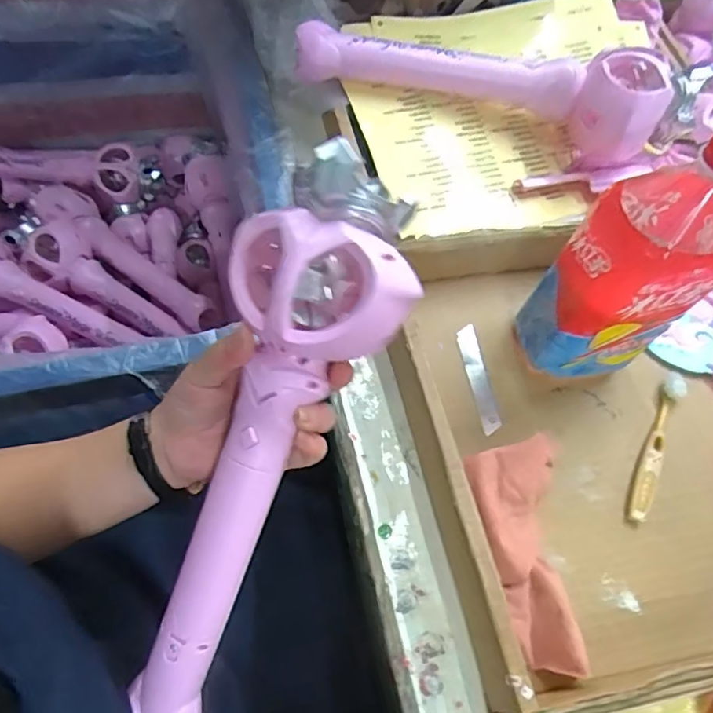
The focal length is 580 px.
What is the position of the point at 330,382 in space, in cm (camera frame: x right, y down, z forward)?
(-1.5, 1.4, 31.9)

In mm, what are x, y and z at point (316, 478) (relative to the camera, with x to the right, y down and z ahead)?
(-39, 115, 536)

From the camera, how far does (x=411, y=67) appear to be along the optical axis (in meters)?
0.546

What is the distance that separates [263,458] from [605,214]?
0.890ft

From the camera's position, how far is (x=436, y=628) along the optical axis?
39.8cm

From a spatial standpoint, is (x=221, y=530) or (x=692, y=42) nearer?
(x=221, y=530)

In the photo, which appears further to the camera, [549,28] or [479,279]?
[549,28]

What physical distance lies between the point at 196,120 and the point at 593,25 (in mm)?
570

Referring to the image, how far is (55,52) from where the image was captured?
29.59 inches

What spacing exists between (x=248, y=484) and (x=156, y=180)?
2.304 ft

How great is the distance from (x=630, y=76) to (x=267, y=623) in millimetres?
580

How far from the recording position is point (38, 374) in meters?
0.426

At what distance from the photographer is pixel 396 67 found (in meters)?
0.546

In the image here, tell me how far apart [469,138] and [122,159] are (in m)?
0.538

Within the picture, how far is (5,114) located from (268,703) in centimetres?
85.5

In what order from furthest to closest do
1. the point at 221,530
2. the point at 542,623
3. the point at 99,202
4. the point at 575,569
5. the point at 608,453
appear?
the point at 99,202 → the point at 608,453 → the point at 575,569 → the point at 542,623 → the point at 221,530

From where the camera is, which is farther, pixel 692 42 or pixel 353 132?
pixel 692 42

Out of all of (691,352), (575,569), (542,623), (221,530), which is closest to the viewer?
(221,530)

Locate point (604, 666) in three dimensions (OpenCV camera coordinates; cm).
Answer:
(16.5, 20.8, 39.7)

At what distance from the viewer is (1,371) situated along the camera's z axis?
1.376 feet

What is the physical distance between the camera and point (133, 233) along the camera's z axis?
2.727ft

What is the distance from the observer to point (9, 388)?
422 millimetres

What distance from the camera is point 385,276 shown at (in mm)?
283
